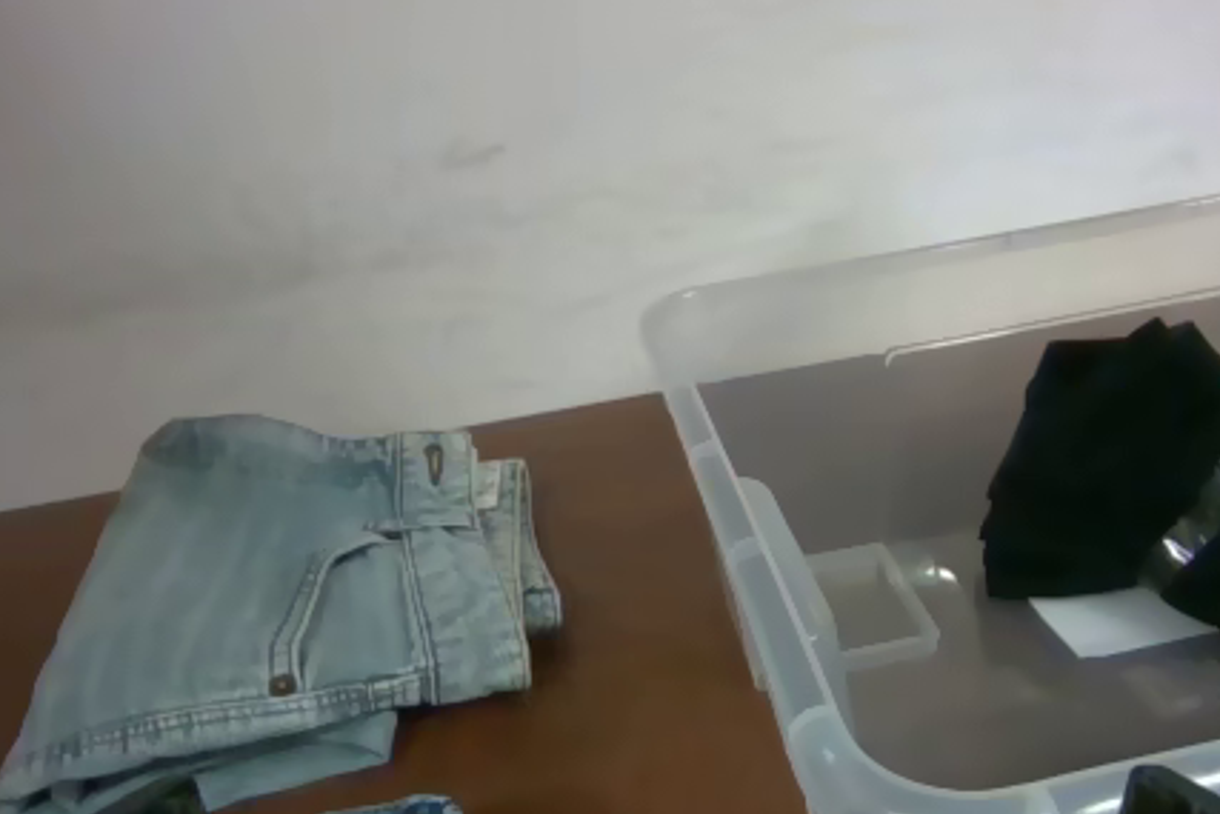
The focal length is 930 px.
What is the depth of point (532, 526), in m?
0.50
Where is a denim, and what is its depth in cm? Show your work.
Position in the image: (315, 589)
Endpoints: (56, 642), (535, 545)
Size in pixels = √((535 − 56)² + (642 − 545)²) = 489 px
Real size ≈ 20.1 cm
Depth = focal length × real size / size in pixels = 930 × 20.1 / 489 = 38.2 cm
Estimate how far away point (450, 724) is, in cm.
37.1
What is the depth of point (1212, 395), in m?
0.34
